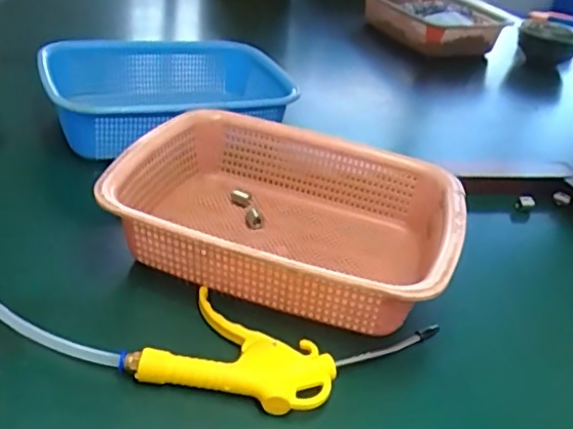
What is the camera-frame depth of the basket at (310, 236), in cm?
53.0
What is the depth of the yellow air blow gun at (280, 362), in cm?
43.7
